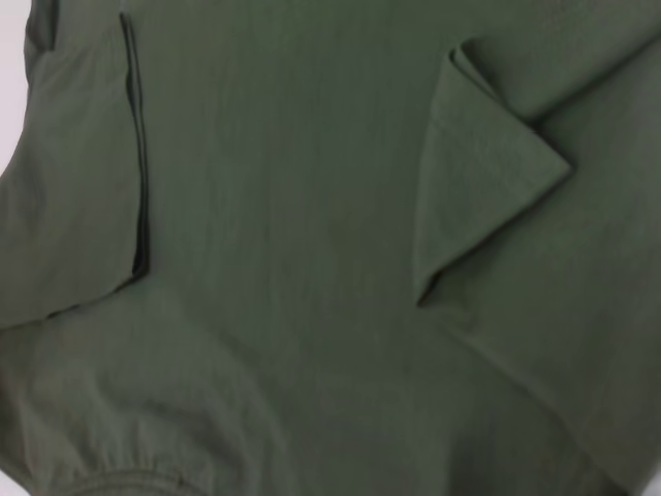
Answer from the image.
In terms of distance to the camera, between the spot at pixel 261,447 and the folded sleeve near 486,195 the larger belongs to the spot at pixel 261,447.
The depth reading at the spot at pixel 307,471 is 26.3 centimeters.
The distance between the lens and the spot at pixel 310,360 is 27.3 centimeters.
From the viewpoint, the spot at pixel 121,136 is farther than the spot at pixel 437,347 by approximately 15.5 centimeters.
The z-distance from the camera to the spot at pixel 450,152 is 24.0 centimeters.
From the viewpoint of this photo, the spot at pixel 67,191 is 41.8 centimeters away.
